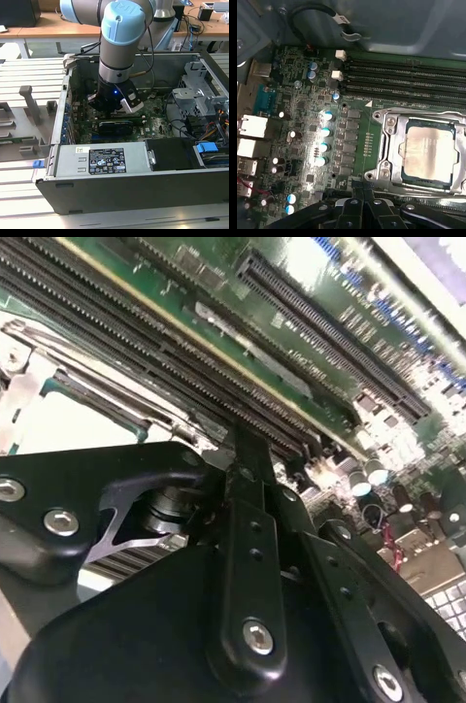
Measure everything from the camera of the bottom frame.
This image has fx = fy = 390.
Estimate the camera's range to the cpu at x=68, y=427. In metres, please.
About 0.149 metres.
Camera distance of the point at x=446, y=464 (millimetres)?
About 179 millimetres.
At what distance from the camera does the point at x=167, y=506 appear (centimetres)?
About 11.2 centimetres.
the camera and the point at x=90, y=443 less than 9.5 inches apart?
Yes.
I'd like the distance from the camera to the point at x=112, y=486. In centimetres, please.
About 8.9 centimetres.
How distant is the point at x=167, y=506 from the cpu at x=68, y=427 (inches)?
About 2.6 inches.
